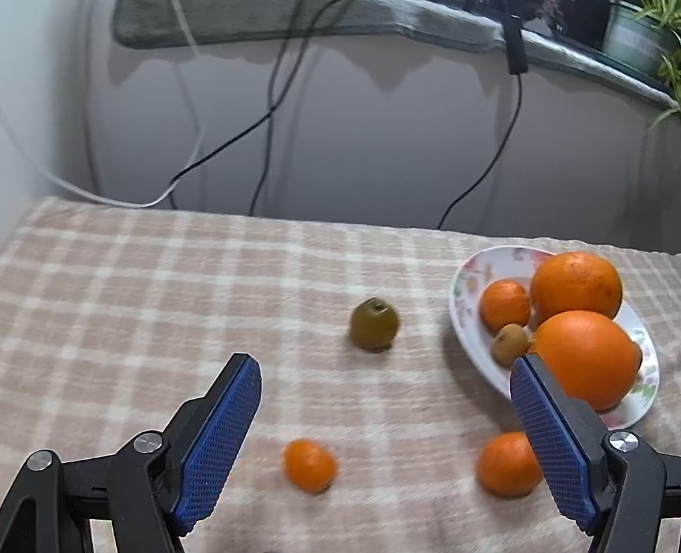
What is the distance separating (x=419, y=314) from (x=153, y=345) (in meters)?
0.186

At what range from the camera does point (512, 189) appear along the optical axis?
52.6 cm

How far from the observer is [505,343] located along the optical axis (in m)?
0.252

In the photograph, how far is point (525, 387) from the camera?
0.101 m

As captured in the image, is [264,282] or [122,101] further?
[122,101]

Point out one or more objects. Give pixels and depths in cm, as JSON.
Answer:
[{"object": "potted plant", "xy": [661, 28], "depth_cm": 38.2}]

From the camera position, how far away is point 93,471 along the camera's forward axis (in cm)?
7.0

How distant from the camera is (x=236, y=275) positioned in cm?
29.4

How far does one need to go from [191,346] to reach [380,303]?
0.123m

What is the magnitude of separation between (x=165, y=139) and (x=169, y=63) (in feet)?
0.306

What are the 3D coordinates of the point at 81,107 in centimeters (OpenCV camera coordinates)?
(-31.7, -19.2, 39.0)

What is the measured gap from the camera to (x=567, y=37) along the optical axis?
0.954 meters

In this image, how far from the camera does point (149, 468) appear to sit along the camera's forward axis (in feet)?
0.230

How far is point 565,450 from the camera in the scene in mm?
74

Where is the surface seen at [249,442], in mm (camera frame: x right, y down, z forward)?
(-50, 89, 204)

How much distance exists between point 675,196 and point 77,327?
85.8 centimetres

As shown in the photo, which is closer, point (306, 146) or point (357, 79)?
point (357, 79)

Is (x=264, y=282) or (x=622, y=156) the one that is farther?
(x=622, y=156)
